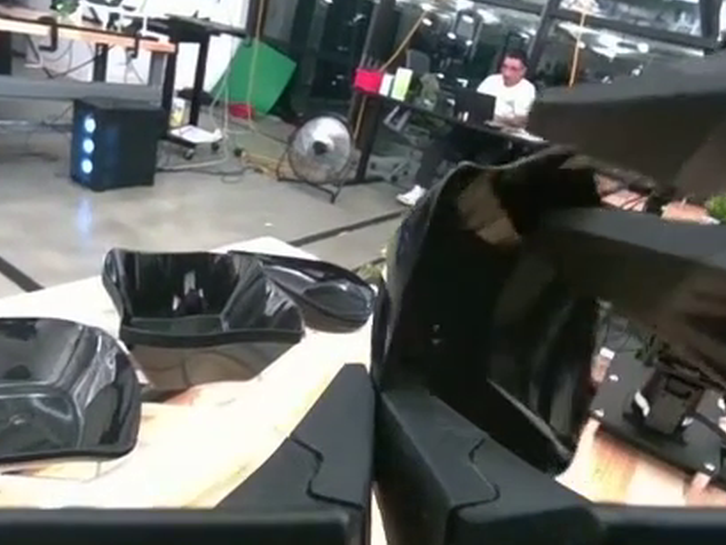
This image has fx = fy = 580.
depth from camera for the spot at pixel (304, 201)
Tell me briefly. Depth: 4.11 meters.
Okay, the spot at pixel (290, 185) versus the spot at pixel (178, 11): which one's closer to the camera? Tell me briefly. Going with the spot at pixel (178, 11).
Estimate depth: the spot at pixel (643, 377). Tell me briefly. 0.69 meters from the camera.
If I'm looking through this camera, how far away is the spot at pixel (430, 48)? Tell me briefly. About 4.43 meters.
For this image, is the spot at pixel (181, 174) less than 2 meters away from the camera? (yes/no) no
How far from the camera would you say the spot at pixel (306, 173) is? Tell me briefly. About 4.22 meters from the camera.
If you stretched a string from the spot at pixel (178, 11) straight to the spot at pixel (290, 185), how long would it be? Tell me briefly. Best guess: 1.39 meters.
